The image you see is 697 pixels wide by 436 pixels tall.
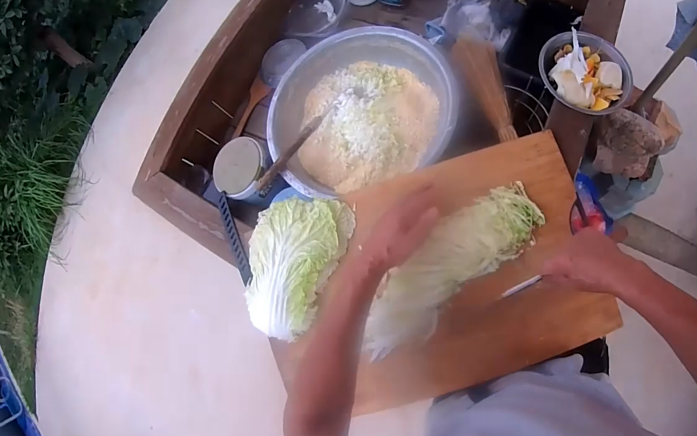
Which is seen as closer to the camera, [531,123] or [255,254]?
[255,254]

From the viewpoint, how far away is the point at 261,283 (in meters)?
0.627

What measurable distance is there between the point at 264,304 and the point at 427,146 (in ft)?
1.451

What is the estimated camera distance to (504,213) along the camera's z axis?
55.4cm

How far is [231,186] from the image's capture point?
77.0 centimetres

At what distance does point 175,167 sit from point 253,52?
0.371m

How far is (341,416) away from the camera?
1.338 ft

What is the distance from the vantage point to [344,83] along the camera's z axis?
84.6cm

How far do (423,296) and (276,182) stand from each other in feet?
1.399

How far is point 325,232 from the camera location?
2.074 ft

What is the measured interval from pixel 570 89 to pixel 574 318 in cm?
39.8

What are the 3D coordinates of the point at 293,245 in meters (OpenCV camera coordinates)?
(-0.092, 0.045, 0.629)

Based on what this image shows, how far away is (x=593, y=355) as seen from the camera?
1.759 feet

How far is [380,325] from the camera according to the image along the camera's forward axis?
593mm

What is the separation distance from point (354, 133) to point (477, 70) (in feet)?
0.990

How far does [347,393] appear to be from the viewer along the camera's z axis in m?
0.423

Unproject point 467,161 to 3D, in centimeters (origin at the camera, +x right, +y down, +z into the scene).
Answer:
(19.6, -9.4, 60.3)

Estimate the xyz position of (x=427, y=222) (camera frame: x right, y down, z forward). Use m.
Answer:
(0.109, 0.007, 0.516)

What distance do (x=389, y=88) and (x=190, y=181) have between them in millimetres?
580
